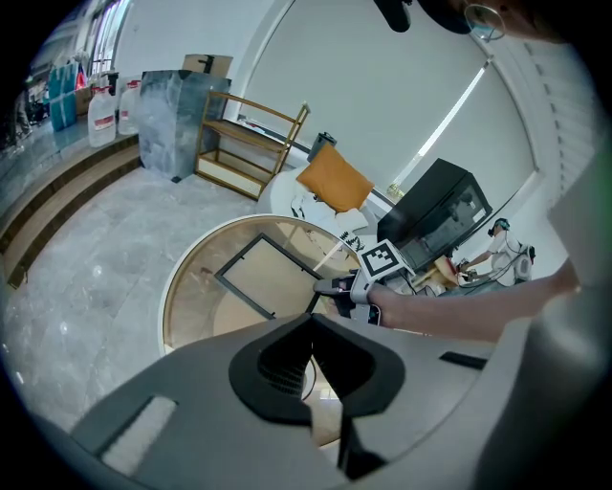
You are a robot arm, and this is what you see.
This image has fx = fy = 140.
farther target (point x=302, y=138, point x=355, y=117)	Point x=302, y=138.
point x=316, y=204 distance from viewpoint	1.028 m.
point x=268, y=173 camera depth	1.211 m.
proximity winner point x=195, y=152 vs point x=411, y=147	Point x=195, y=152.
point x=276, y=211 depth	0.787 m.
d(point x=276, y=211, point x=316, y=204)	0.351 m.
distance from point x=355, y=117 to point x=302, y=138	0.518 m.
